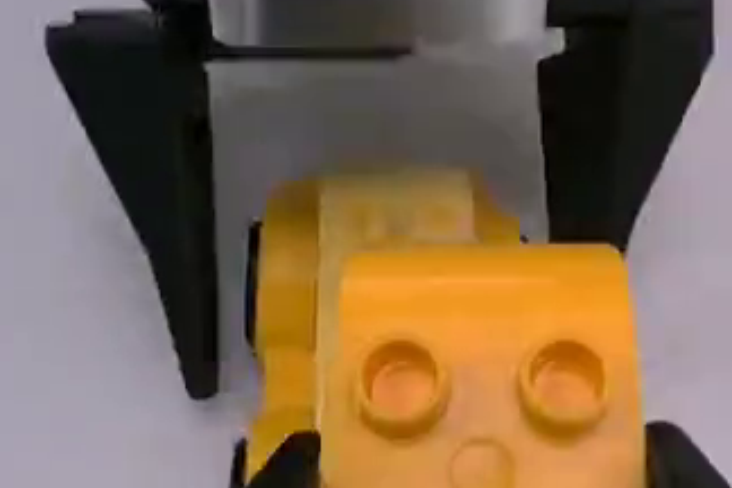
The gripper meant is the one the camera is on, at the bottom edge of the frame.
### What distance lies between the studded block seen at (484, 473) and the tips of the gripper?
0.7 centimeters

